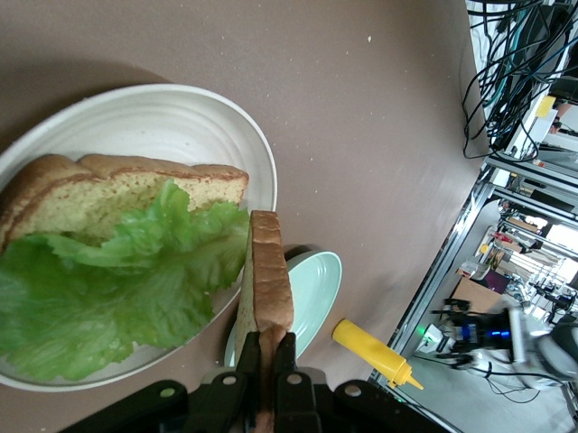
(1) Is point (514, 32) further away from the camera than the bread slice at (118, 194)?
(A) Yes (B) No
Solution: (A) Yes
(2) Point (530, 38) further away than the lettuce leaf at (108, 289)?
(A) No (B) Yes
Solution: (B) Yes
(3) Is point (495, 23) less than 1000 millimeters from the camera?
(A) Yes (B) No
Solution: (A) Yes
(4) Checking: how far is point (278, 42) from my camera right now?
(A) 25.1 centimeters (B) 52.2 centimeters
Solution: (A) 25.1 centimeters
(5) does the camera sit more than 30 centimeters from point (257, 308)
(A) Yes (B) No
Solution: (B) No
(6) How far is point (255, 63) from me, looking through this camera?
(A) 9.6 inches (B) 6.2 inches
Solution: (A) 9.6 inches
